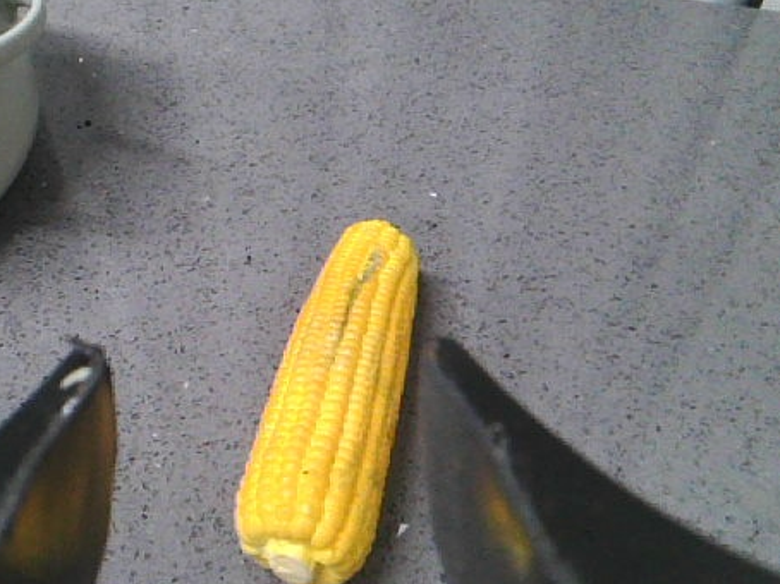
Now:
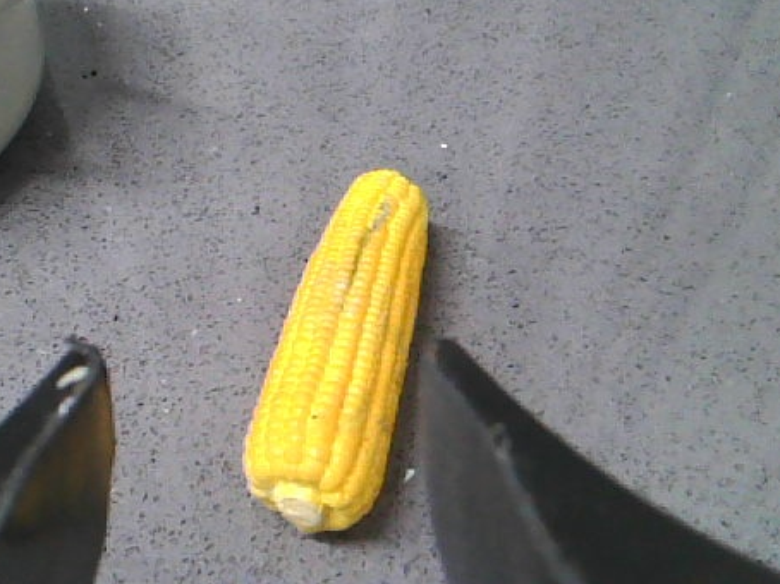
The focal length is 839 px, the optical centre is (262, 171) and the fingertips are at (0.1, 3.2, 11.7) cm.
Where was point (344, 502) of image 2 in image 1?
[335, 559]
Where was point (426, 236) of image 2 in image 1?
[417, 286]
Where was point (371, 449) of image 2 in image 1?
[363, 504]
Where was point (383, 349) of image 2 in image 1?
[374, 402]
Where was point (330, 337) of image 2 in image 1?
[321, 390]
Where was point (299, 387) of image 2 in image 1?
[290, 441]
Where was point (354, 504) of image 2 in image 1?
[346, 561]
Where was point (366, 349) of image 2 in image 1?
[357, 402]
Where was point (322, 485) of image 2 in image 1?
[313, 542]
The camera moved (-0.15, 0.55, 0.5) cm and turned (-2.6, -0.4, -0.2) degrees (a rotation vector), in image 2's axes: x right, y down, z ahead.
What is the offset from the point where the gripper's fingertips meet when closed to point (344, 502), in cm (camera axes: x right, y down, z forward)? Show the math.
In image 1: (335, 559)
Lens distortion: small, but the shift is too small to rely on once the turn is undone
Estimated depth ≈ 27.0 cm
Right of the camera = (x - centre x) * depth / focal length = (344 - 262) * 27.0 / 839 = 2.6 cm
Down from the camera = (y - centre y) * depth / focal length = (502 - 171) * 27.0 / 839 = 10.7 cm
From the fingertips = (right, down, depth) - fingertips = (2.6, 10.7, 27.0) - (0.1, 3.2, 11.7) = (2.5, 7.5, 15.3) cm
Would closing now pinch that exact spot? no
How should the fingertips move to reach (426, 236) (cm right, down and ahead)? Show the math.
In image 1: (417, 286)
Lens distortion: small
Corrected for the turn = (417, 286) rotated by (2.6, 0.4, 0.2) degrees = (422, 248)
Disparity in y = 248 - 236 = 12 px
Pixels from centre = 248 - 171 = 77 px
Depth = (focal length * move down - pixels from centre * move ahead) / disparity = (839 * 0.55 - 77 * 0.5) / 12 = (461.45 - 38.5) / 12 = 422.95 / 12 = 35.2 cm
Right of the camera = (x - centre x) * depth / focal length = (426 - 262) * 35.2 / 839 = 6.9 cm
Down from the camera = (y - centre y) * depth / focal length = (236 - 171) * 35.2 / 839 = 2.7 cm
From the fingertips = (right, down, depth) - fingertips = (6.9, 2.7, 35.2) - (0.1, 3.2, 11.7) = (6.8, -0.5, 23.5) cm
Would closing now pinch that exact spot? no
